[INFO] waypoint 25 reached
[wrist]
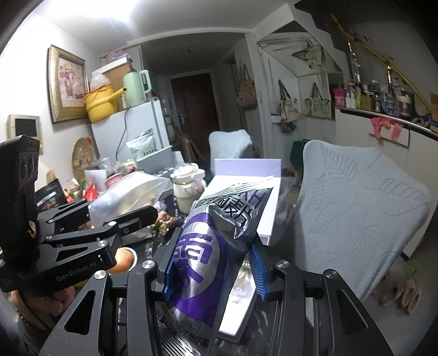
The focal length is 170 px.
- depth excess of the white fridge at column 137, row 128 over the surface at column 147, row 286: 90.2 cm
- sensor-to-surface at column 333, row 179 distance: 40.7 cm
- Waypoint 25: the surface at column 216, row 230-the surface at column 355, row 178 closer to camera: the surface at column 216, row 230
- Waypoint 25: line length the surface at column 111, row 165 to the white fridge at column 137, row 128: 45.3 cm
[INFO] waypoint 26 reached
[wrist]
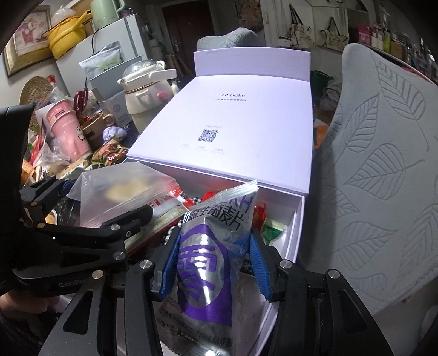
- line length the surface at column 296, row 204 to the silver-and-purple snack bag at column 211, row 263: 9.3 cm
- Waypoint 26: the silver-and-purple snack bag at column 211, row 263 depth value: 8.3 cm
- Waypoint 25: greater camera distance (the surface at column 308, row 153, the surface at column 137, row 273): the surface at column 308, row 153
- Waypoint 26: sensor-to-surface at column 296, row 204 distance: 13.5 cm
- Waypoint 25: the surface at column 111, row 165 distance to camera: 61.5 cm
